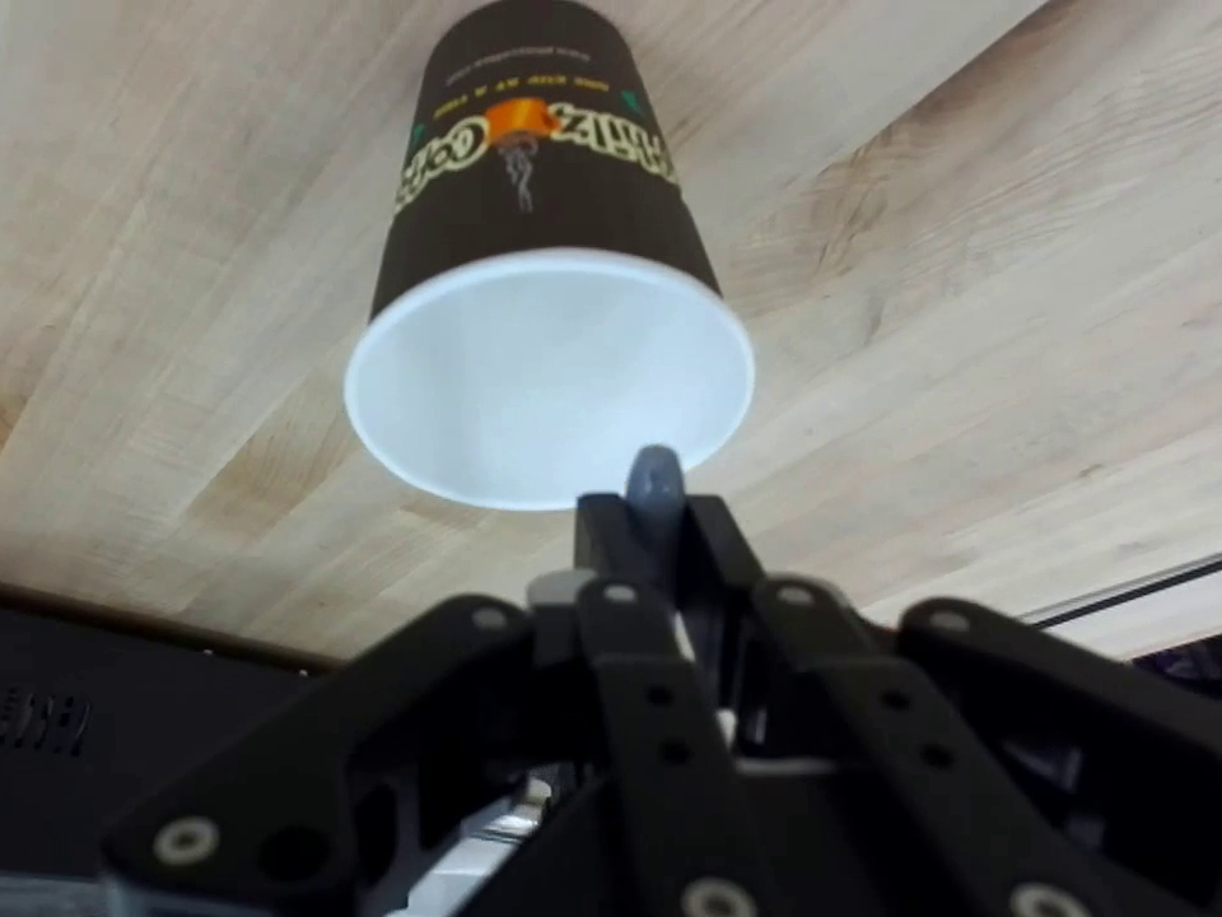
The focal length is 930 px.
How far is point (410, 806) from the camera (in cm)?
10.6
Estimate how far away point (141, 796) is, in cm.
51.4
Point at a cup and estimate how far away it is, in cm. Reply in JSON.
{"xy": [507, 367], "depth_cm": 24.2}
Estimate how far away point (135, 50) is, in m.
0.248
